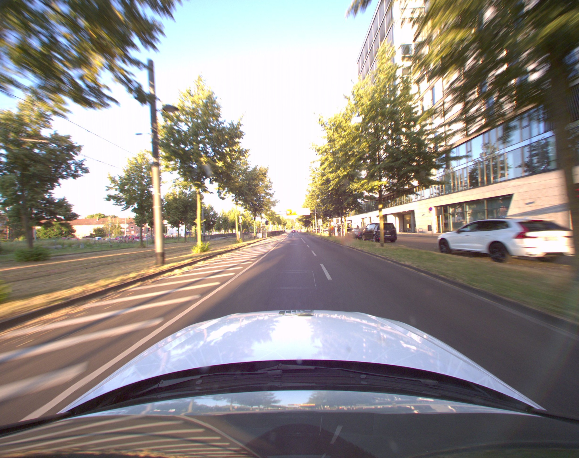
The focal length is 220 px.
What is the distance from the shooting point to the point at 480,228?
29.4 ft

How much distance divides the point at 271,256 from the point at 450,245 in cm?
905

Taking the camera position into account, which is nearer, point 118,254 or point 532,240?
point 532,240

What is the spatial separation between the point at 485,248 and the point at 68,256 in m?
26.6

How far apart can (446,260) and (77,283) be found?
11.8 m

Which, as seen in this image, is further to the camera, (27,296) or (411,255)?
(411,255)

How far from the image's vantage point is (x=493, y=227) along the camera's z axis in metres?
8.23

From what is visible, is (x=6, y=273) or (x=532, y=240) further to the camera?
(x=6, y=273)

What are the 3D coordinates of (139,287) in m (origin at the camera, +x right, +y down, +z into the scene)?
(-4.33, 1.66, 6.08)

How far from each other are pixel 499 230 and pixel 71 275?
629 inches

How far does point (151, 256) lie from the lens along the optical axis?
13888 mm

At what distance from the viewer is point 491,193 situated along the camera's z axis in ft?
66.7

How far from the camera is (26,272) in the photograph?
9275 millimetres

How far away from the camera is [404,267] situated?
795 centimetres

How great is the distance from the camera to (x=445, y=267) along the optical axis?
21.6ft

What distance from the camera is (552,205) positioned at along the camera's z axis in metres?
15.6

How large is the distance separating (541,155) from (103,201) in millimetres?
39470

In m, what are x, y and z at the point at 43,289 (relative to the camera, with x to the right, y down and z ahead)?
(-6.44, 1.56, 5.58)

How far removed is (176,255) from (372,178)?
13218 millimetres

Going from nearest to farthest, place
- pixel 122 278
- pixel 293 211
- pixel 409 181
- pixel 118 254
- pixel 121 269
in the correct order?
pixel 122 278 < pixel 121 269 < pixel 409 181 < pixel 118 254 < pixel 293 211

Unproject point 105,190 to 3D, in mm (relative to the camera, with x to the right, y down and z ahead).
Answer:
(-20260, -3962, 23367)

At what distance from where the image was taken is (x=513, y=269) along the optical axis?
6.03 metres

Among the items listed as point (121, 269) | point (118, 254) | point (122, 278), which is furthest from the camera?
point (118, 254)
